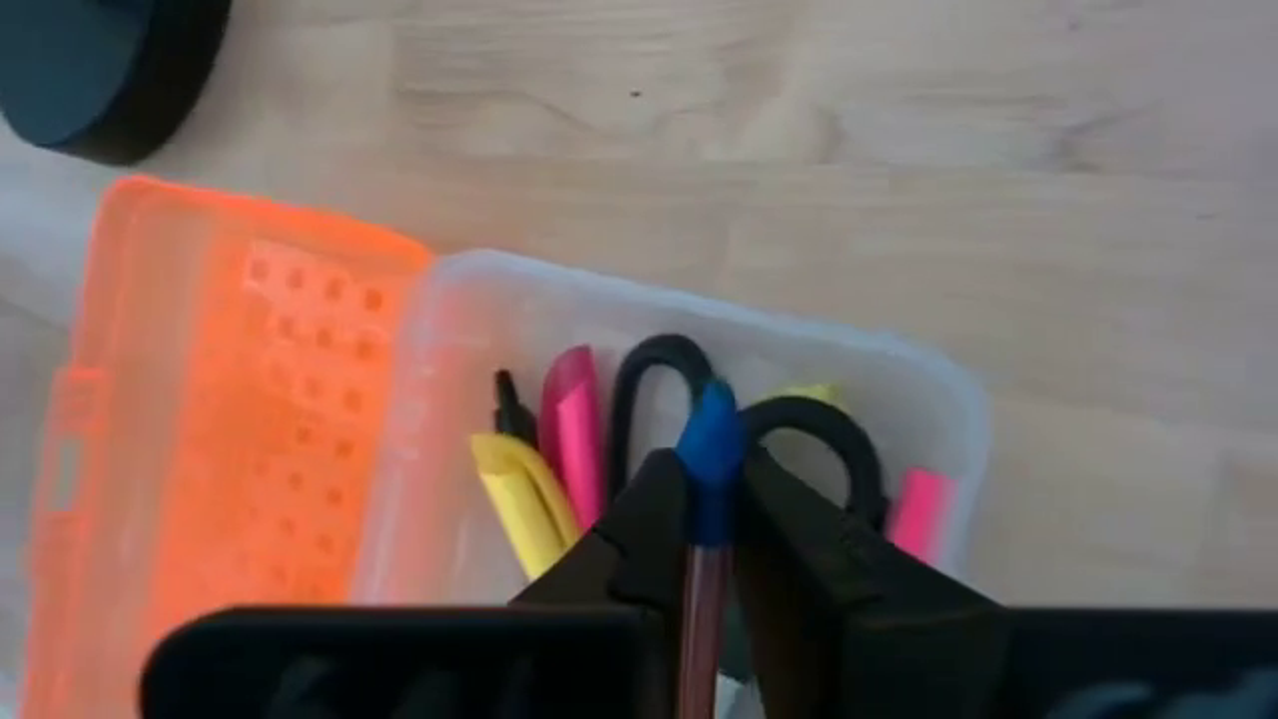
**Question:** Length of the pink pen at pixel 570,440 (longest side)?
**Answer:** 44 mm

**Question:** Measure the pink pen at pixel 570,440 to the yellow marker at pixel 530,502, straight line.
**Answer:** 19 mm

